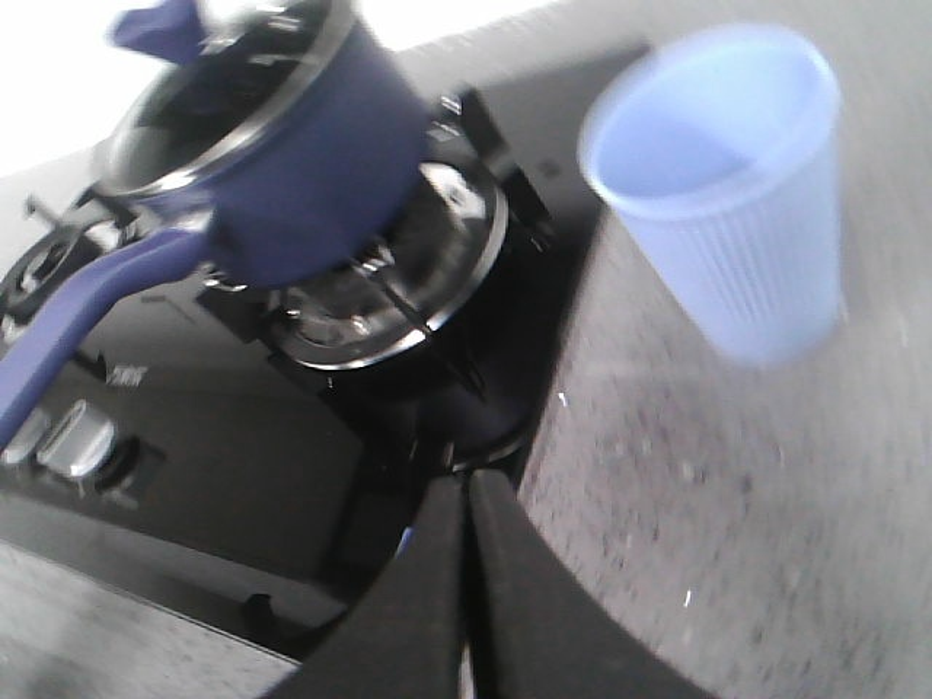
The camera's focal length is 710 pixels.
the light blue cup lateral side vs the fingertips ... right
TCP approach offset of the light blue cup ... 191 millimetres
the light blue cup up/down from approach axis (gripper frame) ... up by 41 millimetres
